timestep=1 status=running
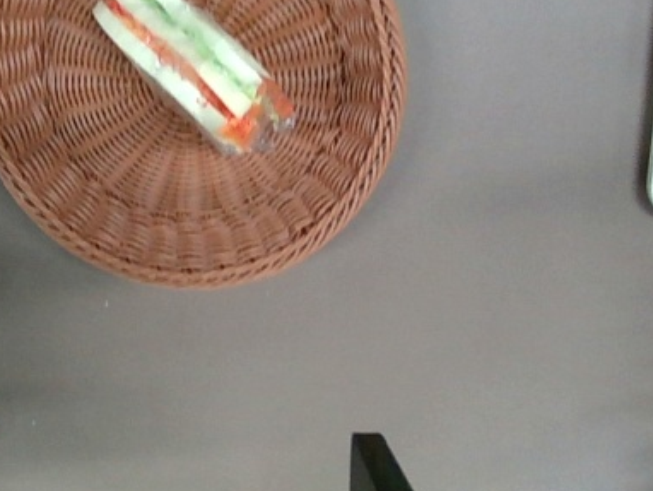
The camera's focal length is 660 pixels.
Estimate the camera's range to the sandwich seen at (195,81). ~37.9 cm.
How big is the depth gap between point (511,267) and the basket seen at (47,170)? ~10.8 cm.
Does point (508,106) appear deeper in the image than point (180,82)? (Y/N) Y.
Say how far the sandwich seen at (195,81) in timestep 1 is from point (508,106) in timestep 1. ~25.9 cm.
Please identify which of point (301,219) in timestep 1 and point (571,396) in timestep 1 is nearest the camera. Point (301,219) in timestep 1.
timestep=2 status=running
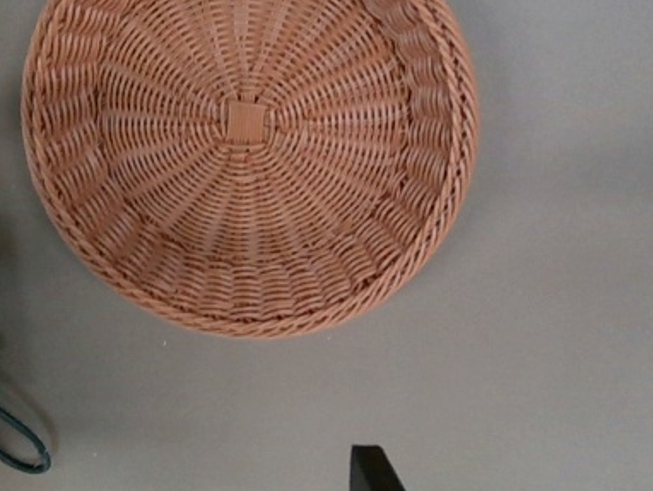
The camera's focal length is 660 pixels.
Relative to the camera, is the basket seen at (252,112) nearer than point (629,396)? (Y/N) Y.
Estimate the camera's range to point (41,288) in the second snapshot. ~52.1 cm.
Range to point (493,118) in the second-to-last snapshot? ~52.3 cm.
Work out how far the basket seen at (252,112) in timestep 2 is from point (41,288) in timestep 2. ~23.1 cm.
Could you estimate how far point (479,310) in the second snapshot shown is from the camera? ~52.6 cm.
